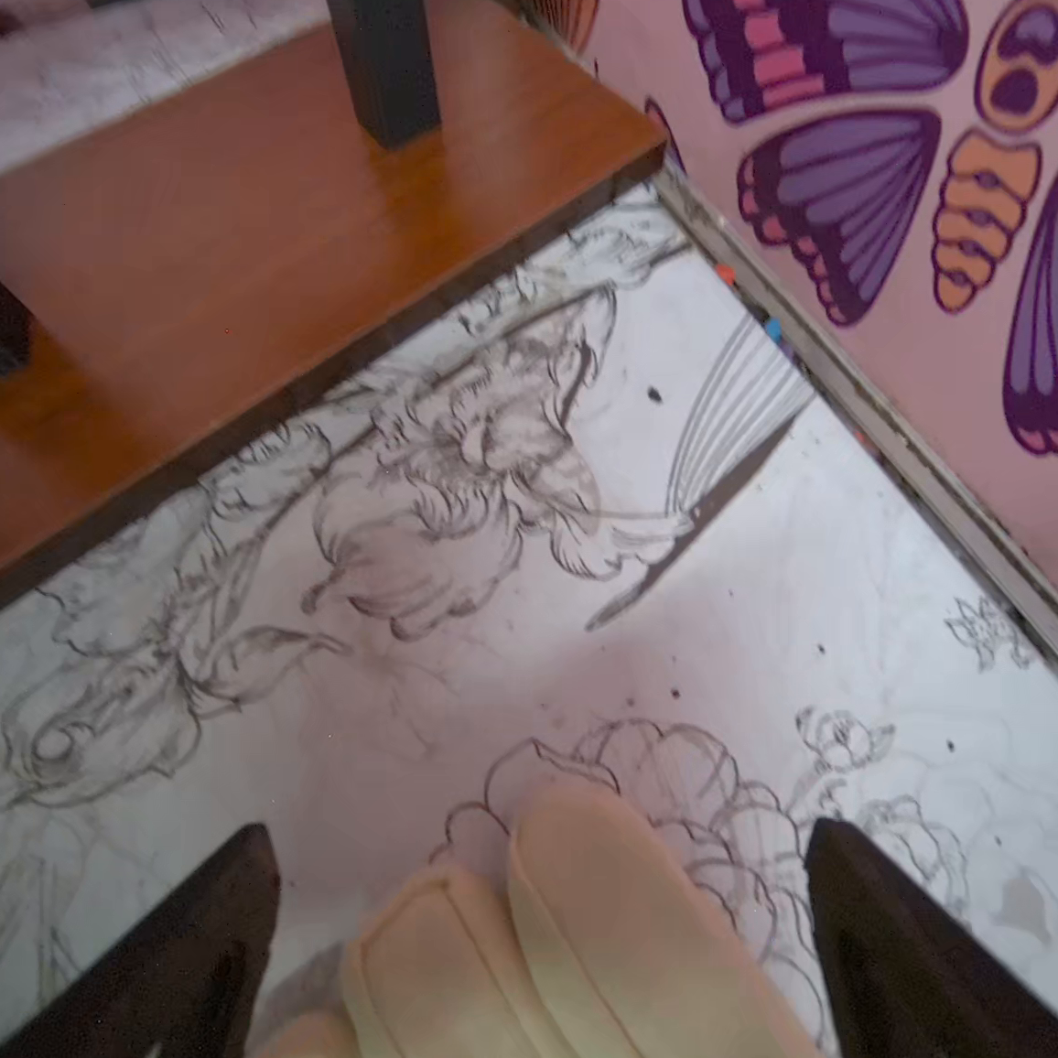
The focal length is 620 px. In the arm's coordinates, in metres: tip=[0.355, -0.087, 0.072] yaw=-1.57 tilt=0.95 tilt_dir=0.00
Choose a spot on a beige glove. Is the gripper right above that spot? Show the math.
Beige glove: pixel (597, 943)
Going straight down, the gripper lands at: (549, 862)
Error right in the picture ≈ 0.010 m
Error up in the picture ≈ -0.013 m
Picture right, in the arm's axes = (cos(yaw), sin(yaw)) = (cos(-1.57), sin(-1.57)) = (0.001, -1.000)
Picture up, in the arm's axes = (-sin(yaw), cos(yaw)) = (1.000, 0.001)
Move = error right × picture right + error up × picture up = 0.010 × (0.001, -1.000) + (-0.013) × (1.000, 0.001) = (-0.013, -0.010) m
Target = tip + move = (0.355, -0.087) + (-0.013, -0.010) = (0.342, -0.097) m
Distance to move = √((-0.013)² + (-0.010)²) = 0.016 m
Lined up (within 0.02 m)? 0.016 < 0.02, so yes
